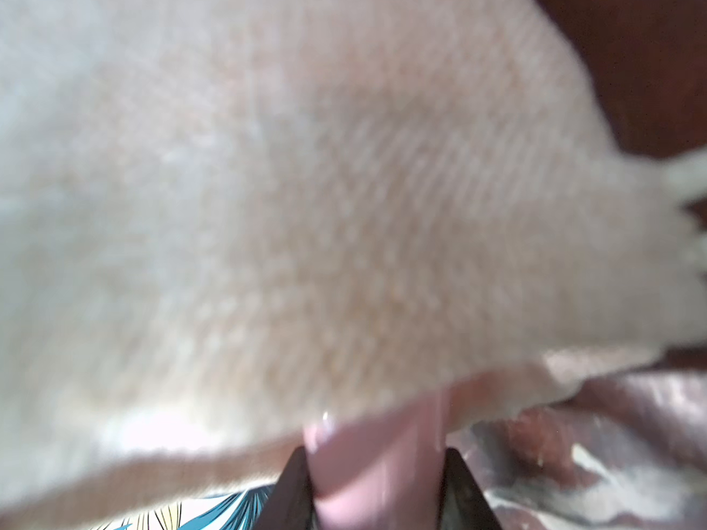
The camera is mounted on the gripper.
Operator: What's the distance from my viewpoint to the pink hair dryer at (371, 494)? Use inches.
Robot: 2.9 inches
Operator: Distance from the pink hair dryer at (371, 494) to the surface at (292, 136)? Use inches.
Robot: 2.6 inches
Operator: Compute the depth of the surface at (605, 25) in camera coordinates. Use inches.
Robot: 2.4 inches
Operator: What depth would a depth sensor at the camera report for the surface at (676, 406)? Use inches.
Robot: 2.7 inches
Operator: So is the surface at (653, 409) further from the camera than 6 inches, would you say? True or false?
Robot: False
Operator: At what distance from the camera does the surface at (695, 92) appear? Use inches.
Robot: 2.1 inches
